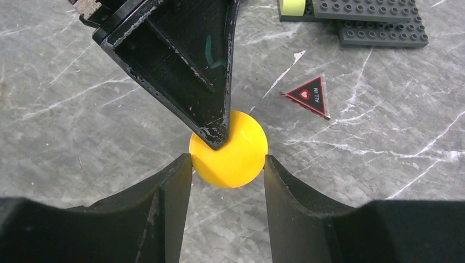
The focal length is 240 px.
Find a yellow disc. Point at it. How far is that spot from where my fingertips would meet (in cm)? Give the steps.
Where the fingertips would meet: pixel (227, 160), depth ≈ 14.9 cm
Yellow disc: pixel (228, 166), depth ≈ 14.7 cm
Forward = object depth - fingertip depth = 14.7 - 14.9 = -0.2 cm
Right of the fingertips ≈ 0.1 cm
Down from the fingertips ≈ 0.4 cm
Distance = √(forward² + right² + down²) = √((-0.2)² + 0.1² + 0.4²) = 0.5 cm
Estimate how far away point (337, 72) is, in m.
0.33
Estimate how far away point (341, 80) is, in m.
0.32
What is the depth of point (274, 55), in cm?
32.9
